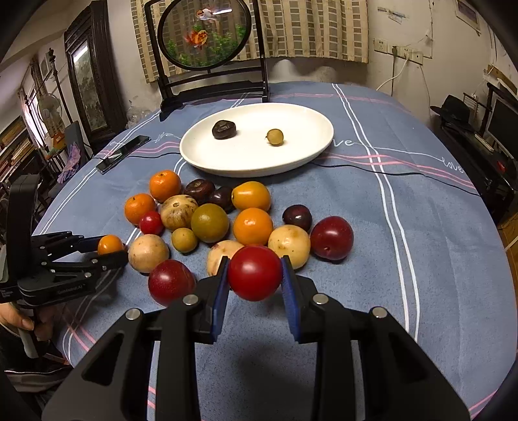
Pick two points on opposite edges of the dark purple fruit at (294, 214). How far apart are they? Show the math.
Real size ≈ 2.9 cm
Edges: (284, 210), (312, 221)
Apparent size = sqrt((312 - 284)^2 + (221 - 210)^2) = 30 px
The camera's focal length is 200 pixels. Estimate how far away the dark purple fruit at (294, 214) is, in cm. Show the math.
Depth = focal length * real size / apparent size = 200 * 2.9 / 30 = 19.3 cm
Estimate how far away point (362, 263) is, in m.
0.16
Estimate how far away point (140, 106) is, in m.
1.29
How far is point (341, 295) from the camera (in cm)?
14.4
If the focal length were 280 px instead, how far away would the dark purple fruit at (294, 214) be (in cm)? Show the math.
Depth = focal length * real size / apparent size = 280 * 2.9 / 30 = 27.1 cm
